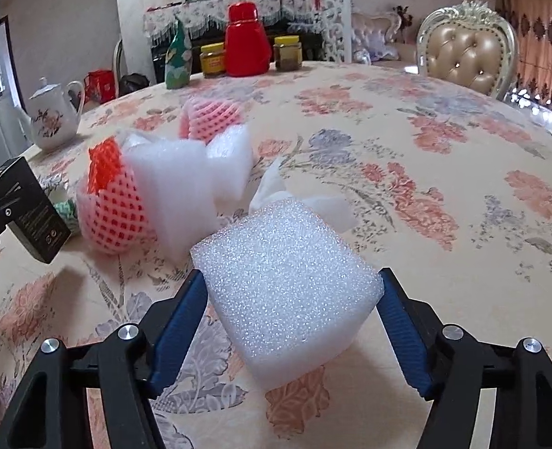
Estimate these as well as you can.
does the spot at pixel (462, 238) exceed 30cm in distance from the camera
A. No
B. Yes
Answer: A.
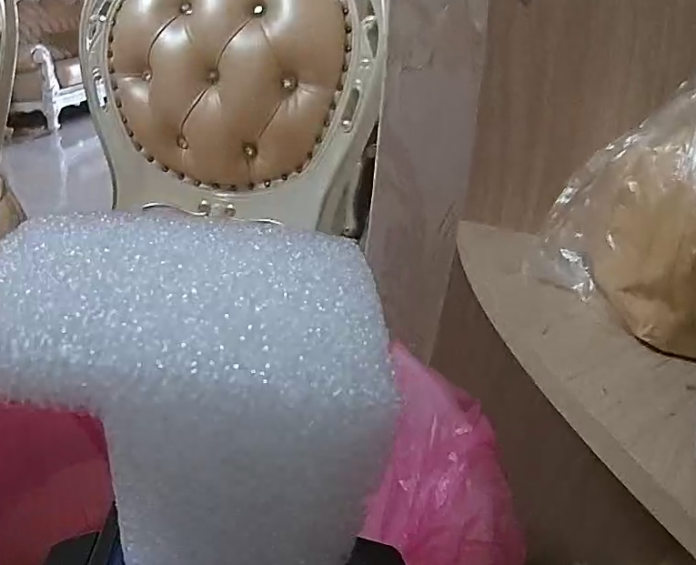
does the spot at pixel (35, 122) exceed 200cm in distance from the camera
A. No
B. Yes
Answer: B.
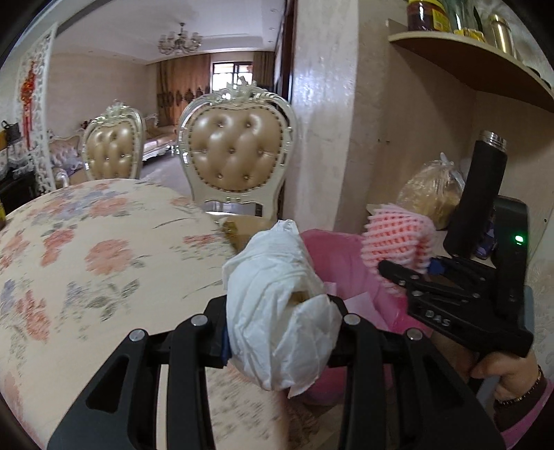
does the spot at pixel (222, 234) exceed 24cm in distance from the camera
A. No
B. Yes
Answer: B.
